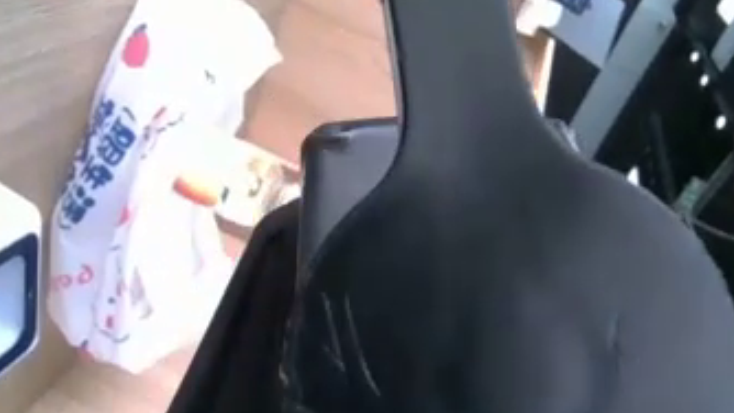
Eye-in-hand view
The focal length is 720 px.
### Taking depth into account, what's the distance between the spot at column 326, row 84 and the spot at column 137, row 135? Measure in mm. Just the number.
435

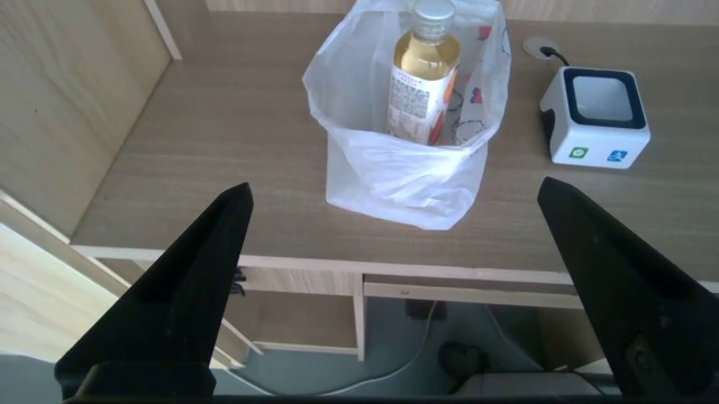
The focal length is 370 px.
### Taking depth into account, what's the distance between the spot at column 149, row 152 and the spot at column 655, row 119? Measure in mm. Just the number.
642

